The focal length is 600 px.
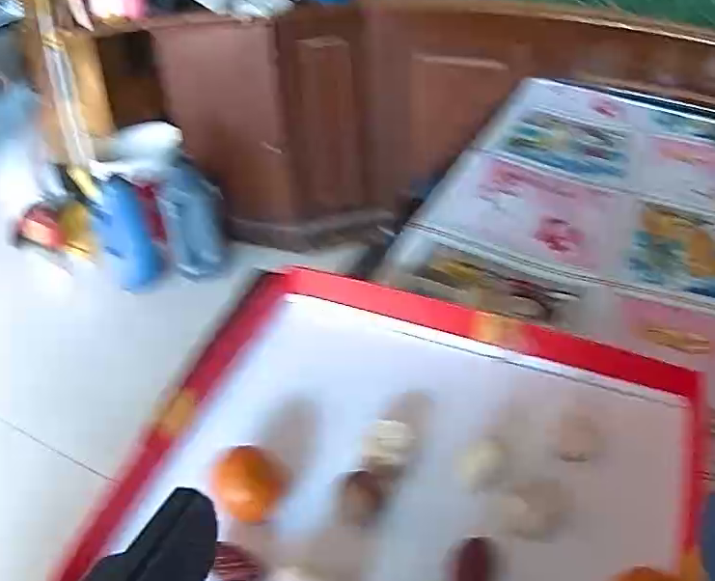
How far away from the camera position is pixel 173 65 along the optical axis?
1.49m

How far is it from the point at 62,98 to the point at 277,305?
1.82 meters

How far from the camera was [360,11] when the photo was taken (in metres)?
1.34

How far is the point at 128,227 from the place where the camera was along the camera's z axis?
155.5 centimetres

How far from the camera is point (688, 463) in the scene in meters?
0.26

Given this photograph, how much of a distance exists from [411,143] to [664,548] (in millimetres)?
1382

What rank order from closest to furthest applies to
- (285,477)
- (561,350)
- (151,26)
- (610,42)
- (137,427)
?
(285,477), (561,350), (610,42), (137,427), (151,26)

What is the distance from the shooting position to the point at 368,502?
243 mm

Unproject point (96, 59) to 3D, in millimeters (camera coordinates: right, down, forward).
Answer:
(-862, -741, 1688)

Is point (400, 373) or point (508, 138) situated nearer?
point (400, 373)

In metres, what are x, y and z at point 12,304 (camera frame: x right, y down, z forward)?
(-1.143, 0.027, 1.715)

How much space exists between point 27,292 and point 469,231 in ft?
5.84

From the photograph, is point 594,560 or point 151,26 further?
point 151,26

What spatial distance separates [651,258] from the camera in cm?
39.9

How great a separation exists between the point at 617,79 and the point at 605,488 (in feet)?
3.84

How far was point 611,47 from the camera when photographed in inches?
44.63

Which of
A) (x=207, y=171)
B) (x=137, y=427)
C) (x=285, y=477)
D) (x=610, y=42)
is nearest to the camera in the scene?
(x=285, y=477)

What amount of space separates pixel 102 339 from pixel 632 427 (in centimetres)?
151.1

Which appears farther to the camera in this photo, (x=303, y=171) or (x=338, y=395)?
(x=303, y=171)

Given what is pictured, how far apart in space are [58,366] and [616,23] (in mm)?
1599

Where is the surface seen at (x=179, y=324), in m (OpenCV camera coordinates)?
(-0.475, 0.085, 1.534)

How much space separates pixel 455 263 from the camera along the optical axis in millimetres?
401

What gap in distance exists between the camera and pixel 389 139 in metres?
1.53
